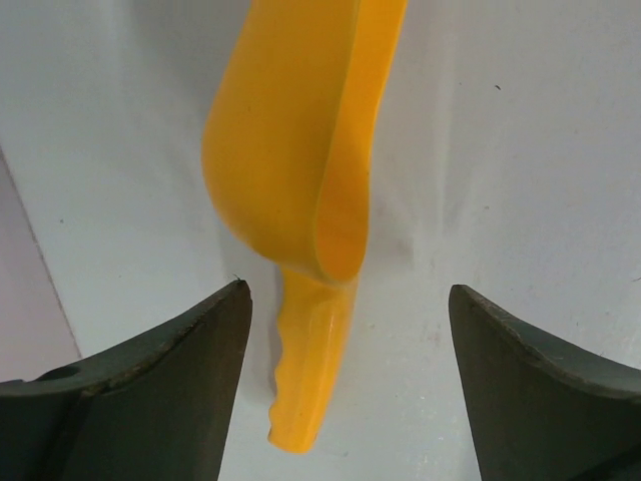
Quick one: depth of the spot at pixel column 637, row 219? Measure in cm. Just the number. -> 14.1
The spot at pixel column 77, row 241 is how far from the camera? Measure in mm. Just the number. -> 188
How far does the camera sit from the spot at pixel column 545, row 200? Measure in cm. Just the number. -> 14.4
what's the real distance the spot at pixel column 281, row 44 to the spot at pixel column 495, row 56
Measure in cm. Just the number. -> 7.5
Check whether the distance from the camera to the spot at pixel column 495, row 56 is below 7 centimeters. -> no
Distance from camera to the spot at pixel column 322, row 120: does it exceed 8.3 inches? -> no
